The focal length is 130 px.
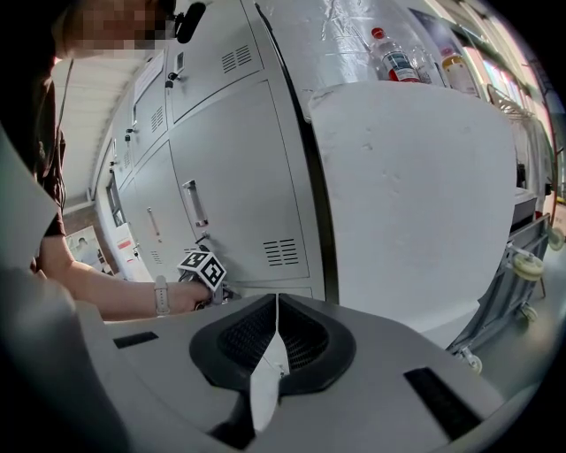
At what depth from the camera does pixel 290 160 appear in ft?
0.717

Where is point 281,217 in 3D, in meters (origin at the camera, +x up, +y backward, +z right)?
(0.021, -0.257, 0.001)

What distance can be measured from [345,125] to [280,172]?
0.128m

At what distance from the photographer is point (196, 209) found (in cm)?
30.0

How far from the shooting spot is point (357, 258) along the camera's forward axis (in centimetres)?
19.8

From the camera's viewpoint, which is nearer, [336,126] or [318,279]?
[336,126]

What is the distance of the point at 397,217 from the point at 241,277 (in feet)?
1.169

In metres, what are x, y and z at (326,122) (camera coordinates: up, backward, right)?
(0.138, -0.144, 0.059)

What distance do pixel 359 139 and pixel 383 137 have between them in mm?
33

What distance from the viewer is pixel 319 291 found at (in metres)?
0.297

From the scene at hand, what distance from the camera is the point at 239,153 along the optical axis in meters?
0.232

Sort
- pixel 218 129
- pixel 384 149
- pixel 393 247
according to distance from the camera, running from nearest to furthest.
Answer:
pixel 384 149, pixel 393 247, pixel 218 129

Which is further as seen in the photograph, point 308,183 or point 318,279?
point 318,279

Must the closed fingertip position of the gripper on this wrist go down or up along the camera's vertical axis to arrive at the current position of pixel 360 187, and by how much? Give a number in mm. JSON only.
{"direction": "up", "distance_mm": 108}

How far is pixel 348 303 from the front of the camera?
235mm

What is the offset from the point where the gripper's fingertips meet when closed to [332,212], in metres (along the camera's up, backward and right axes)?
(0.075, -0.079, 0.082)

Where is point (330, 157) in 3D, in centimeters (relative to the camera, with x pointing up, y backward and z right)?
(9.4, -16.0, 6.5)

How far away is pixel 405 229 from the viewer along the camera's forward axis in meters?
0.159

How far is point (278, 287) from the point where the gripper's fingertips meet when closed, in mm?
234

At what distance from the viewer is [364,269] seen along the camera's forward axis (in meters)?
0.200

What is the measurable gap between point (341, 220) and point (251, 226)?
17.7 centimetres

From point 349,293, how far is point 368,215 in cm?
15.3

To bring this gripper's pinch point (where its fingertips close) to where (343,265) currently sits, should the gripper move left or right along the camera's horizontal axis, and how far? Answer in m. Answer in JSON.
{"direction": "right", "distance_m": 0.112}

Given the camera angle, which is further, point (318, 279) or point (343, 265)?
point (318, 279)

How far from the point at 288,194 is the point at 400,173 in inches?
6.99

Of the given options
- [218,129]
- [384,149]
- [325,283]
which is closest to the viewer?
[384,149]

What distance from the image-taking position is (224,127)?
220 mm
